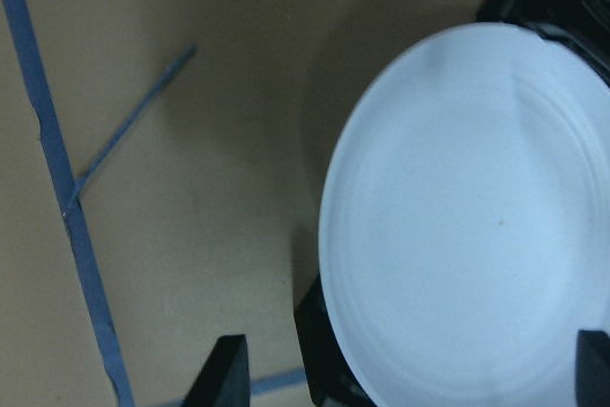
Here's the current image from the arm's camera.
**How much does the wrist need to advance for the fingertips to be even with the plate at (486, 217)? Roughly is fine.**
approximately 10 cm

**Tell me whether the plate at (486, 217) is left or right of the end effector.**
right

